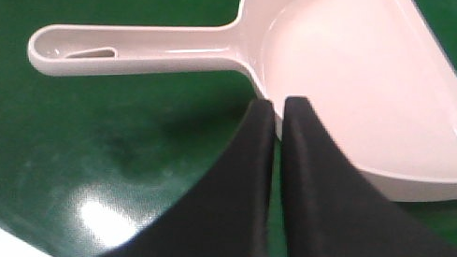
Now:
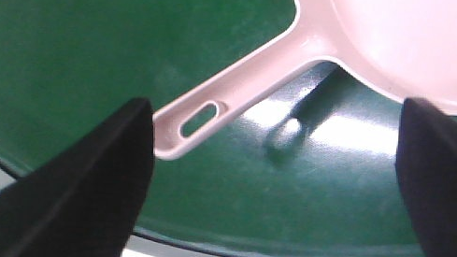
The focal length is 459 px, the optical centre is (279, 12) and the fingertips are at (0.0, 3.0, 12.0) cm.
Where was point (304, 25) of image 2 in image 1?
[235, 34]
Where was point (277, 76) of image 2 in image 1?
[186, 55]
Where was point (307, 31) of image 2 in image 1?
[232, 41]
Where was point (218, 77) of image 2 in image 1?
[134, 29]
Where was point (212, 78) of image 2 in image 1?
[128, 29]
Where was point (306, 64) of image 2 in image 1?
[219, 59]
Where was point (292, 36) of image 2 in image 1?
[216, 38]
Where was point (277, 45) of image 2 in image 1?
[200, 35]
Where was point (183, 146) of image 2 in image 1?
[58, 61]
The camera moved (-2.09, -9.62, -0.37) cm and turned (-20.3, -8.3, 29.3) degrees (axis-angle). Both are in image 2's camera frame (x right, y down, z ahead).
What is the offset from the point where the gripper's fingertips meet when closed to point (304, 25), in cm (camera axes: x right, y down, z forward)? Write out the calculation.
Match in image 1: (235, 34)
Lens distortion: small
Corrected for the turn = (235, 34) rotated by (20.3, 8.3, -29.3) degrees = (274, -123)
Parallax in y = -123 - 25 = -148 px
Pixels from centre = -123 - 12 = -135 px
Depth = (focal length * move down - pixels from centre * move ahead) / parallax = (459 * (-9.62) - (-135) * (-0.37)) / (-148) = (-4415.58 - 49.95) / (-148) = -4465.53 / (-148) = 30.2 cm
Right of the camera = (x - centre x) * depth / focal length = (304 - 279) * 30.2 / 459 = 1.6 cm
Down from the camera = (y - centre y) * depth / focal length = (25 - 12) * 30.2 / 459 = 0.9 cm
Offset = (right, down, depth) - fingertips = (1.6, 0.9, 30.2) - (0.0, 3.0, 12.0) = (1.6, -2.1, 18.2) cm
Between the fingers? no
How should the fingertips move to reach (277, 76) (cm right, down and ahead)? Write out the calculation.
Match in image 1: (186, 55)
Lens distortion: small
Corrected for the turn = (186, 55) rotated by (20.3, 8.3, -29.3) degrees = (242, -79)
Parallax in y = -79 - 76 = -155 px
Pixels from centre = -79 - 12 = -91 px
Depth = (focal length * move down - pixels from centre * move ahead) / parallax = (459 * (-9.62) - (-91) * (-0.37)) / (-155) = (-4415.58 - 33.67) / (-155) = -4449.25 / (-155) = 28.7 cm
Right of the camera = (x - centre x) * depth / focal length = (277 - 279) * 28.7 / 459 = -0.1 cm
Down from the camera = (y - centre y) * depth / focal length = (76 - 12) * 28.7 / 459 = 4.0 cm
Offset = (right, down, depth) - fingertips = (-0.1, 4.0, 28.7) - (0.0, 3.0, 12.0) = (-0.1, 1.0, 16.7) cm
Between the fingers? no
